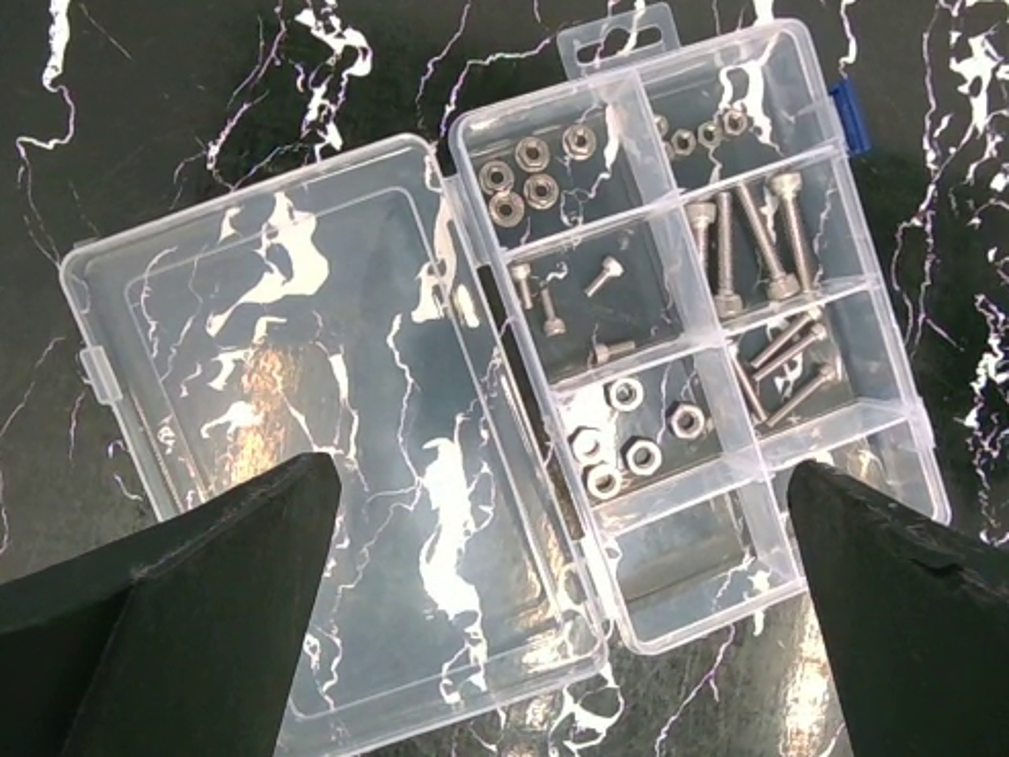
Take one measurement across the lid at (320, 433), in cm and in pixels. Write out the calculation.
Actual span ≈ 21.0 cm
Opposite edges: (235, 193), (426, 729)
Apparent span = sqrt((426 - 235)^2 + (729 - 193)^2) = 569 px
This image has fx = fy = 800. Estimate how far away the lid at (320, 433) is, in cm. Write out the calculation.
Distance from the camera = focal length * actual span / apparent span = 800 * 21.0 / 569 = 29.5 cm
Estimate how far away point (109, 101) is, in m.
0.278
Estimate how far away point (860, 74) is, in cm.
32.6
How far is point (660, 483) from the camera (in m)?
0.312
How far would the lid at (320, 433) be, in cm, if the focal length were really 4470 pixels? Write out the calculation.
Distance from the camera = focal length * actual span / apparent span = 4470 * 21.0 / 569 = 165.0 cm
